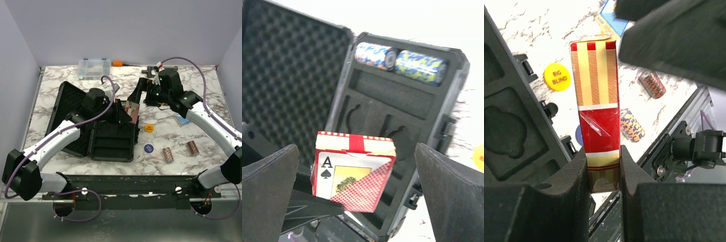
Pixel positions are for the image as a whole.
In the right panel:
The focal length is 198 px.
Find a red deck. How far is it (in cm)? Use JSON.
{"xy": [598, 111], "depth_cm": 10.1}
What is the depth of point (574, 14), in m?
0.372
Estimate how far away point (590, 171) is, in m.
0.117
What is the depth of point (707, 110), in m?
0.728
